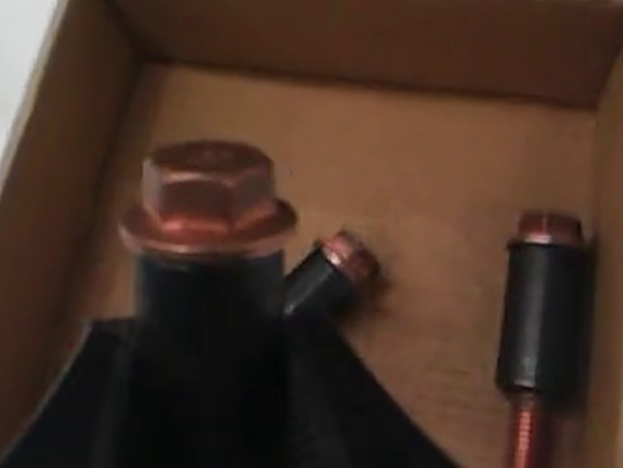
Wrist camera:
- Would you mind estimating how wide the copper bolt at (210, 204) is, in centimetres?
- Approximately 1.6 centimetres.
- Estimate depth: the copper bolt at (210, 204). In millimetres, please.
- That's 101 millimetres.
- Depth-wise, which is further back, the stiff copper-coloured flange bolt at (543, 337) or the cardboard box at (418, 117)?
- The cardboard box is more distant.
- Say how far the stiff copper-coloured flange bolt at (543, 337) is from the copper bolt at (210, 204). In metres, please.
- Around 0.152 metres, point to point.
